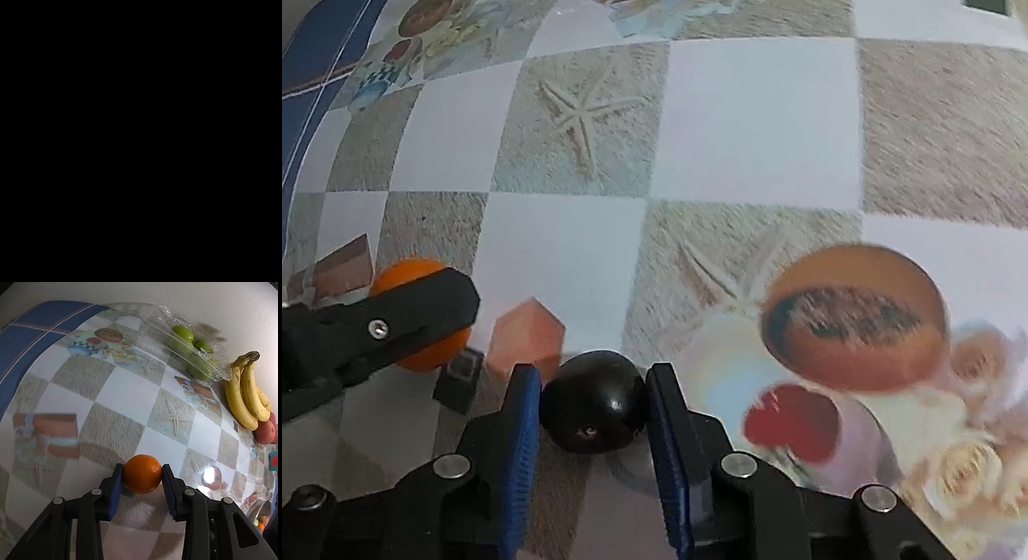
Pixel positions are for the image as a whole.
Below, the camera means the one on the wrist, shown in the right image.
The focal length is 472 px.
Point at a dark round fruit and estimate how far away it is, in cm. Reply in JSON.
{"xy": [593, 405], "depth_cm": 11.1}
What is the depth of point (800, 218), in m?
0.121
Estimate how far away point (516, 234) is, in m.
0.168
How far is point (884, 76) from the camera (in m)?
0.116
